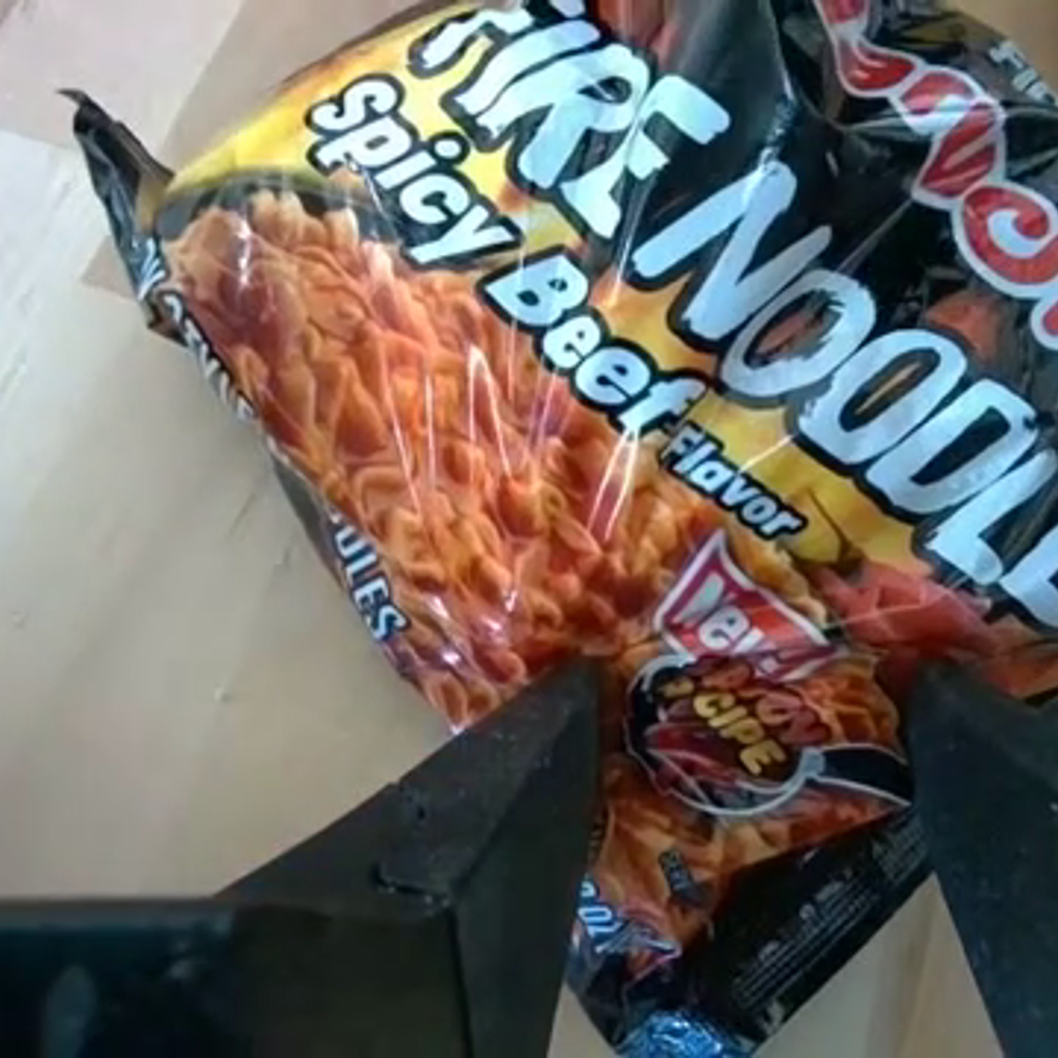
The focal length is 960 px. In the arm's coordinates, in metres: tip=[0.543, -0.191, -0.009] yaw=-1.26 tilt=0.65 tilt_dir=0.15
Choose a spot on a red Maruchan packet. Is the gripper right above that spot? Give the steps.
Red Maruchan packet: at (759, 386)
Where the gripper would land: (754, 704)
Gap right in the image ~ -0.002 m
Gap up in the image ~ 0.030 m
Image right, in the arm's axes = (cos(yaw), sin(yaw)) = (cos(-1.26), sin(-1.26)) = (0.306, -0.952)
Image up, in the arm's axes = (-sin(yaw), cos(yaw)) = (0.952, 0.306)
Move = gap right * image right + gap up * image up = -0.002 * (0.306, -0.952) + 0.030 * (0.952, 0.306) = (0.028, 0.011) m
New position = tip + move = (0.543, -0.191) + (0.028, 0.011) = (0.571, -0.180) m
Distance to move = sqrt(0.028**2 + 0.011**2) = 0.030 m
Lined up (within 0.02 m)? 0.030 >= 0.02, so no
